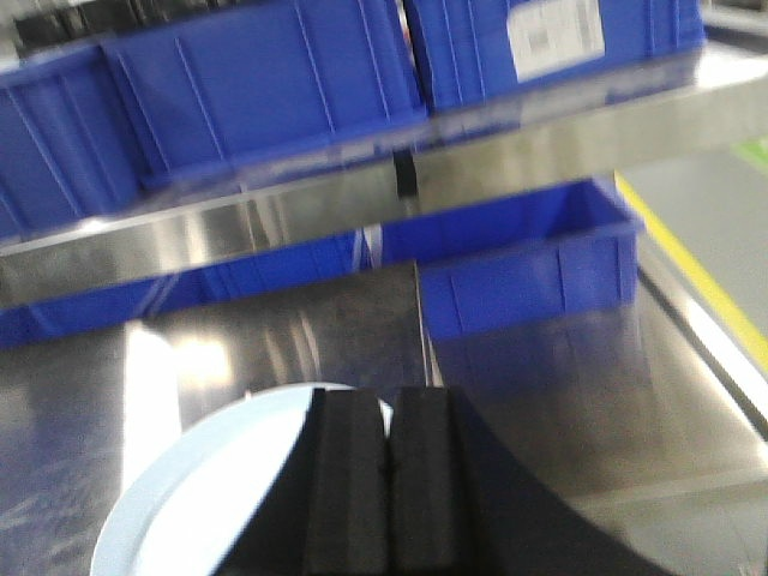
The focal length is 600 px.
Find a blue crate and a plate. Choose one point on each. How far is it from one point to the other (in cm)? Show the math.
Blue crate: pixel (468, 65), depth ≈ 68.7 cm
Plate: pixel (174, 522), depth ≈ 35.5 cm
Offset across the image ≈ 44.1 cm
Depth offset = 68.7 - 35.5 = 33.2 cm
Distance = sqrt(offset across the image^2 + depth offset^2) = sqrt(44.1^2 + 33.2^2) = 55.2 cm
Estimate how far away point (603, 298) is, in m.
1.123
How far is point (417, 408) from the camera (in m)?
0.106
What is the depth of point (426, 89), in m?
0.716
